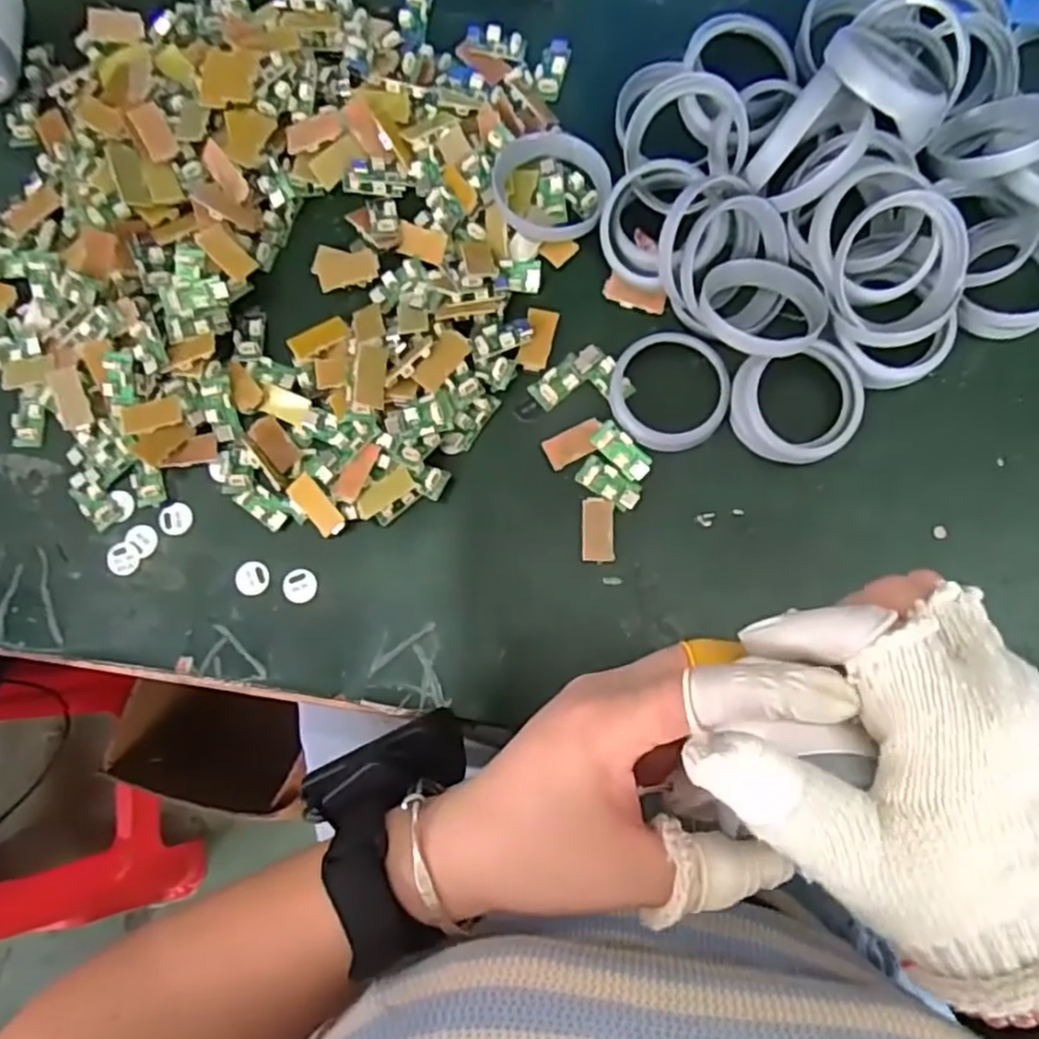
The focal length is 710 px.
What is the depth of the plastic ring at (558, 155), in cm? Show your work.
Edges: (490, 187), (611, 187)
Actual size: about 6.1 cm
Size in pixels = 611 - 490 = 121 px
Distance = focal length * actual size / size in pixels = 710 * 6.1 / 121 = 35.8 cm
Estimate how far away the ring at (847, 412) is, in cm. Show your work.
Edges: (729, 402), (865, 402)
Actual size: about 6.6 cm
Size in pixels = 865 - 729 = 136 px
Distance = focal length * actual size / size in pixels = 710 * 6.6 / 136 = 34.5 cm
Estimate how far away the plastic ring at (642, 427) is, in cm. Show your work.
Edges: (607, 392), (731, 392)
Actual size: about 6.1 cm
Size in pixels = 731 - 607 = 124 px
Distance = focal length * actual size / size in pixels = 710 * 6.1 / 124 = 34.9 cm
